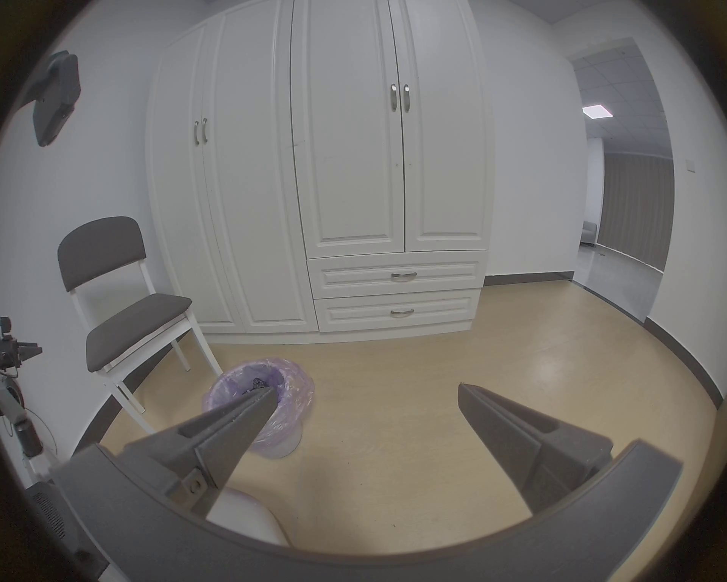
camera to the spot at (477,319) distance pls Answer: About 107.6cm.
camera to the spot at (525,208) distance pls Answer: About 120.3cm.
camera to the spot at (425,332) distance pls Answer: About 97.6cm.
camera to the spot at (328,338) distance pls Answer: About 96.9cm.
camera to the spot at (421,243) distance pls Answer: About 77.1cm.
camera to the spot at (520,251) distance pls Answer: About 135.7cm.
